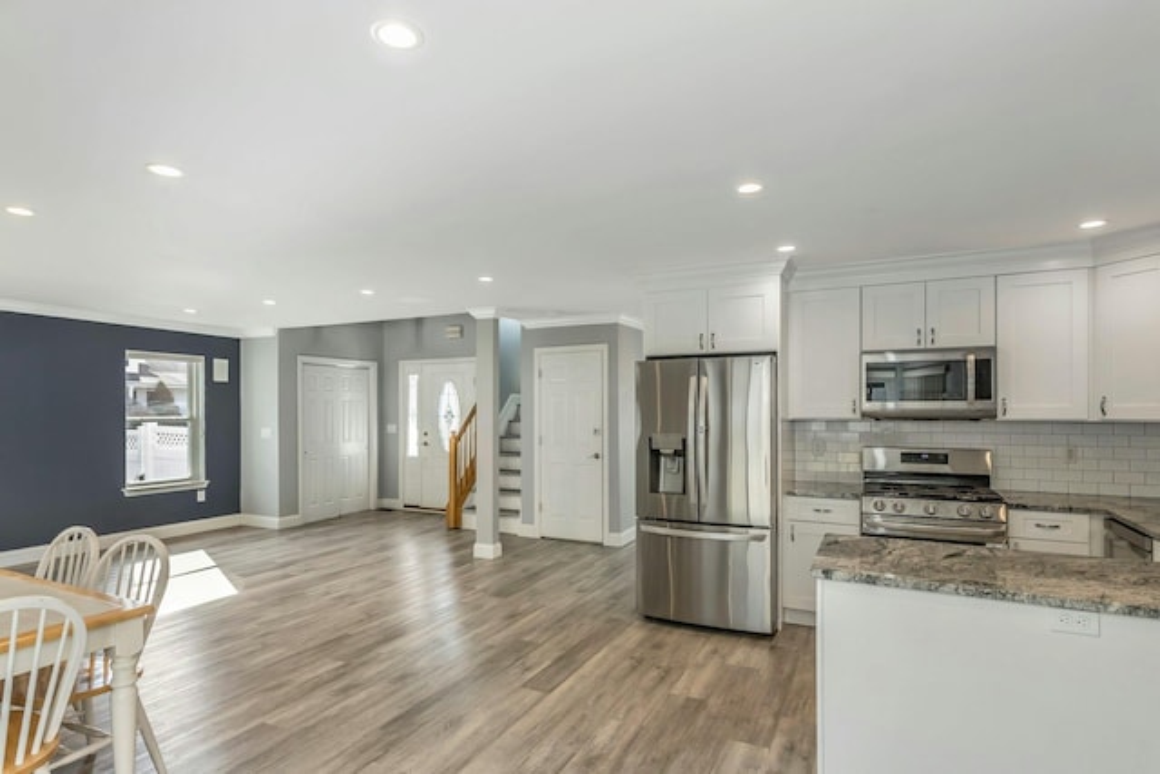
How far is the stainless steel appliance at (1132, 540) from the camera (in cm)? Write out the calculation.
Edge pixels: (1106, 536), (1159, 543)
Actual size ≈ 27.5 cm
Size in the image = √((1159 - 1106)² + (543 - 536)²) = 53 px
Focal length ≈ 630 px
Depth = focal length · actual size / size in the image = 630 · 27.5 / 53 = 326.9 cm
